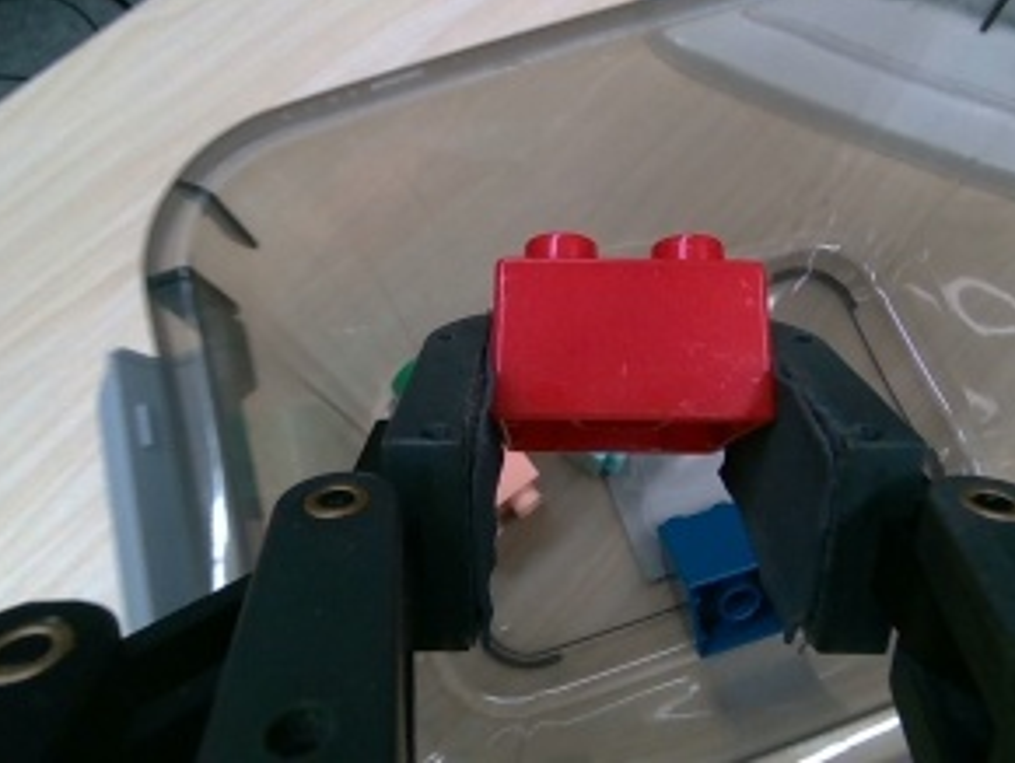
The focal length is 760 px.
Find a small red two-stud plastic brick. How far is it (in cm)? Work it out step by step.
Location: (631, 369)
Edge pixels: (491, 343), (768, 343)
Apparent size = 768 − 491 = 277 px
Actual size ≈ 3.4 cm
Depth = focal length × actual size ÷ apparent size = 760 × 3.4 ÷ 277 = 9.3 cm
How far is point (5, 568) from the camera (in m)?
0.263
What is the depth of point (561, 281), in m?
0.095
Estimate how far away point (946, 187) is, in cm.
31.2
